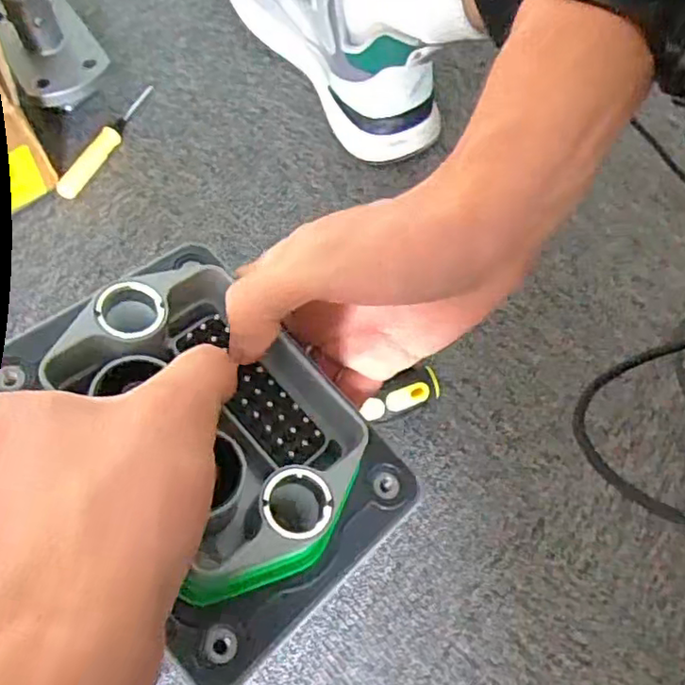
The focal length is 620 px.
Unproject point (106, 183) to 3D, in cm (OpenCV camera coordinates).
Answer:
(-19.3, -13.0, 50.8)

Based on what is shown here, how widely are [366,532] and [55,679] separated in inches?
5.81

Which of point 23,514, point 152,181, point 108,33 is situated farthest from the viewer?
point 108,33

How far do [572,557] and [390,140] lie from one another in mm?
343

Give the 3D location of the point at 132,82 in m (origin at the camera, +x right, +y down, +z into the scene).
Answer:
(-0.186, -0.230, 0.550)

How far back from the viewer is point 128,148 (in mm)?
522

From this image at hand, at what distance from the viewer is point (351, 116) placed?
1.672 ft

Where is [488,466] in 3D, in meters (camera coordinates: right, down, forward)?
(0.100, 0.085, 0.425)

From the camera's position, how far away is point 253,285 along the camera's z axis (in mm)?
216

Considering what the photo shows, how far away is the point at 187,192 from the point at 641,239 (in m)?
0.373

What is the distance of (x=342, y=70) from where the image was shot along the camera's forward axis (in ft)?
1.584

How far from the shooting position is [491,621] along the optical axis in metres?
0.383

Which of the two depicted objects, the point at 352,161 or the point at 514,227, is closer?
the point at 514,227

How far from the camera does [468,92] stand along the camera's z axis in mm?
579

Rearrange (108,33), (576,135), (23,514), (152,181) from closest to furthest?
1. (23,514)
2. (576,135)
3. (152,181)
4. (108,33)

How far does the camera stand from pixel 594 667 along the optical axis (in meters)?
0.374

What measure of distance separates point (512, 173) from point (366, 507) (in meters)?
0.137

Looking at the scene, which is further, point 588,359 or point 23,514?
point 588,359

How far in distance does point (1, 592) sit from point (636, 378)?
436mm

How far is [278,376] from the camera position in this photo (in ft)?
0.811

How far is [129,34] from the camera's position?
57.3cm

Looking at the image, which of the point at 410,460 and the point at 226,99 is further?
the point at 226,99

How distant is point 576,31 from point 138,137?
1.375 ft
